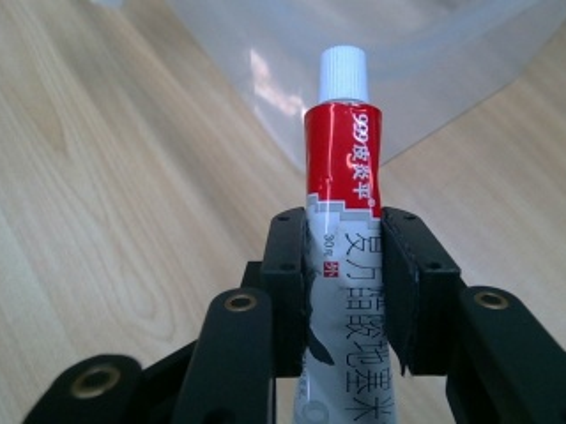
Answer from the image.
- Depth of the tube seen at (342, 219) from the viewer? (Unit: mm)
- 98 millimeters.
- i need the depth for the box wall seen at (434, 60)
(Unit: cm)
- 23.7 centimeters.
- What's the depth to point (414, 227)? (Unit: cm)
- 9.1 centimeters.
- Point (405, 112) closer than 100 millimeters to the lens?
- No.
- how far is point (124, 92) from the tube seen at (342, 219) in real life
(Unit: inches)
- 7.2 inches.
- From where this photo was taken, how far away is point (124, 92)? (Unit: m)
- 0.230 meters.
